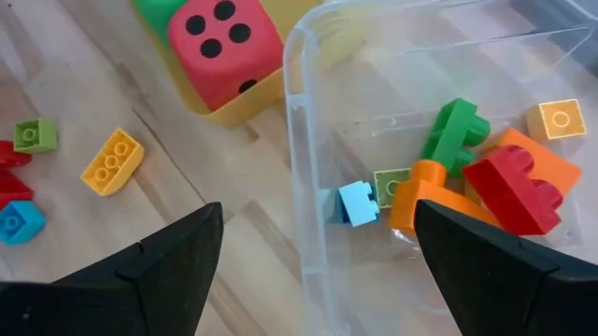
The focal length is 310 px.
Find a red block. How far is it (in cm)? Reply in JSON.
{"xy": [521, 200], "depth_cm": 21.0}
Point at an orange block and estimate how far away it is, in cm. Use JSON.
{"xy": [424, 186], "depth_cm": 23.0}
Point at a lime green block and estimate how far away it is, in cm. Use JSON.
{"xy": [387, 177], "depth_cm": 26.5}
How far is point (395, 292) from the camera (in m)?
0.27
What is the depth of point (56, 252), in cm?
31.9
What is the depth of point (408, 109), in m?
0.29
